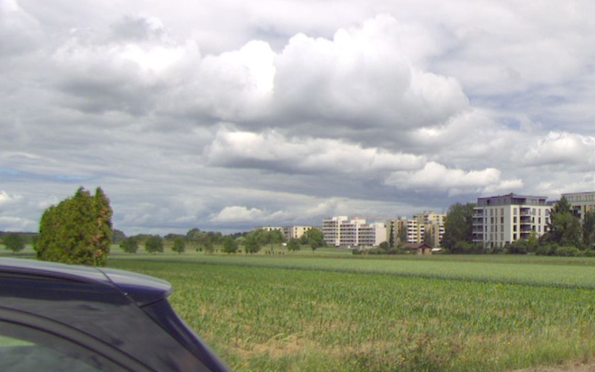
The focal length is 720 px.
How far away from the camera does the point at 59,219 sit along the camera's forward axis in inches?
999

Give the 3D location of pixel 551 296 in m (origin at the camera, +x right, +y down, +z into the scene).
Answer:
(12.01, 5.02, 32.76)

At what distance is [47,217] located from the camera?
2633 cm

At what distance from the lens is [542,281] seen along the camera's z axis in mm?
43464

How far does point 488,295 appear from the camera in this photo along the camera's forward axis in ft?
115

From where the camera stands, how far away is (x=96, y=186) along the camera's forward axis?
23335 millimetres

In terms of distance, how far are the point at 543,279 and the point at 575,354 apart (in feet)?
126

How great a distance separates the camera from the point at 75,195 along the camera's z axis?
22399mm

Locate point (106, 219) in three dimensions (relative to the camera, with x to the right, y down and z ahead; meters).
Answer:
(-5.63, 1.04, 23.22)

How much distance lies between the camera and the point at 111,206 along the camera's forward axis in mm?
23513

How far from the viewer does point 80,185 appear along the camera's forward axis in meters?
22.6

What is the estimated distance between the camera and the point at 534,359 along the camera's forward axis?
24.7 feet

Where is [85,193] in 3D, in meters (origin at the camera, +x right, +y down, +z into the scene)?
(-5.99, 0.27, 22.46)
